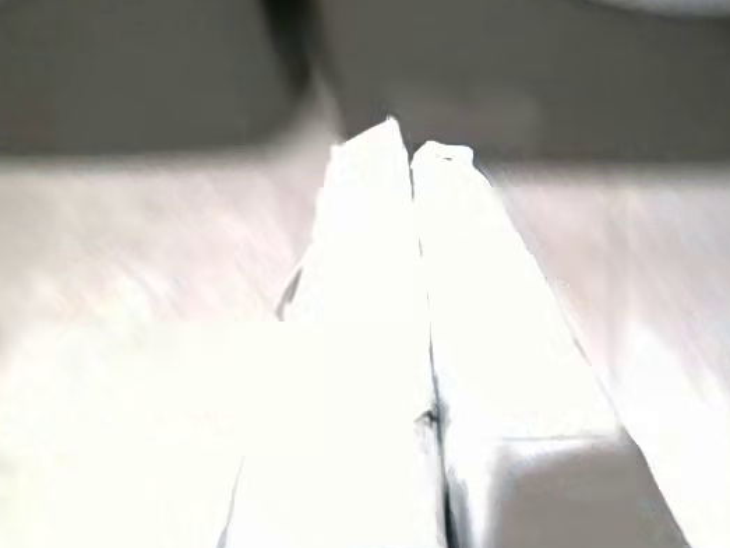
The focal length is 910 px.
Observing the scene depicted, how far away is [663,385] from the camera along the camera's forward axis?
94.1 cm

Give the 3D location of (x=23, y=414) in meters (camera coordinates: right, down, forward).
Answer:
(-0.381, 0.155, 0.993)

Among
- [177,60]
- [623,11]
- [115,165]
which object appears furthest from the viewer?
[115,165]

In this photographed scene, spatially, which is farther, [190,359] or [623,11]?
[190,359]

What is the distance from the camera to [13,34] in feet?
2.94

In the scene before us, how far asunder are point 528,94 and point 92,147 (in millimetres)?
535

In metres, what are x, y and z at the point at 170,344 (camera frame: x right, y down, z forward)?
(-0.220, 0.078, 1.009)

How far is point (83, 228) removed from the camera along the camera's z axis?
1082 millimetres

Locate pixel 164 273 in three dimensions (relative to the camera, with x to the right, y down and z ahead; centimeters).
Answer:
(-23.8, -0.1, 104.7)

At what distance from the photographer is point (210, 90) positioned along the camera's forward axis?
982 mm

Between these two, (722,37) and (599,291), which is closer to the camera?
(722,37)

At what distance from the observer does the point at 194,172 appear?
1099 millimetres

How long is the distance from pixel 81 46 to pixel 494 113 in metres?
0.44

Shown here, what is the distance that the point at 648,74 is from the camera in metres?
0.87

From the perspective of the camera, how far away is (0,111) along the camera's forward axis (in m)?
1.03

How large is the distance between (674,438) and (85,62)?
0.72 m

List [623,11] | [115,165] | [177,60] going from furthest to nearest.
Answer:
[115,165] → [177,60] → [623,11]

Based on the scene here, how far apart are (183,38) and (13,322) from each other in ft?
1.30

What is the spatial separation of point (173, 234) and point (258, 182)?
11.9 centimetres

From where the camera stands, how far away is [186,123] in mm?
1048

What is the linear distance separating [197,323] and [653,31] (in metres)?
0.56

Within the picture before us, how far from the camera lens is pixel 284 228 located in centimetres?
105.2

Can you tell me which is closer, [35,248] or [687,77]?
[687,77]
